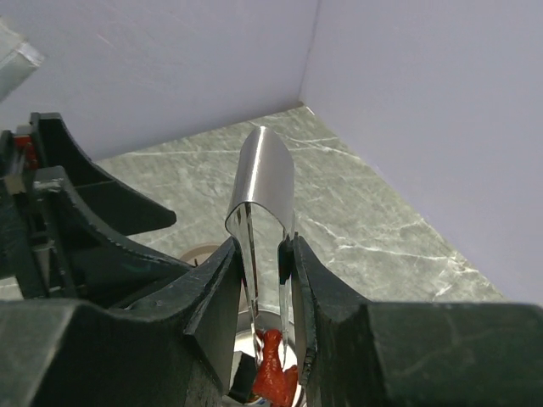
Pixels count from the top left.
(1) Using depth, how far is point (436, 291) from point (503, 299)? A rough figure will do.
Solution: 96 millimeters.
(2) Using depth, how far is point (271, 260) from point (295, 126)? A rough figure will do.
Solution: 550 millimeters.
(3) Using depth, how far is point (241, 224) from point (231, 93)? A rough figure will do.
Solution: 553 millimeters.
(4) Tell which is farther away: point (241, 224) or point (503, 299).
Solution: Point (503, 299).
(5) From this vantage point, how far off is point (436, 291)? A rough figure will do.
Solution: 451 millimeters.
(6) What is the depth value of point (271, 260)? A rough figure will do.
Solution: 138 millimeters.
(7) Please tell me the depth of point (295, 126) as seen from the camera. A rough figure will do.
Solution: 659 millimeters.
